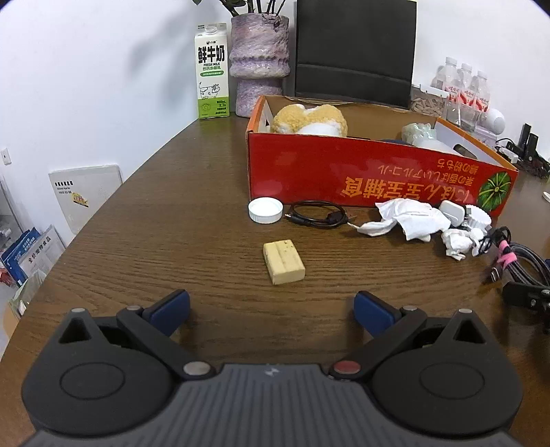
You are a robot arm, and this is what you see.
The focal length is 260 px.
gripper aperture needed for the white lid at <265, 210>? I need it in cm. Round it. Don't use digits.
Three centimetres.
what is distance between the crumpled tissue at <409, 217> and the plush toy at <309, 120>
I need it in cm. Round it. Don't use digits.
Sixteen centimetres.
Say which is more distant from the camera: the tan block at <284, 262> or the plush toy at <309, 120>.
The plush toy.
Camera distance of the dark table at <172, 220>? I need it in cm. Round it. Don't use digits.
Twenty-three centimetres.
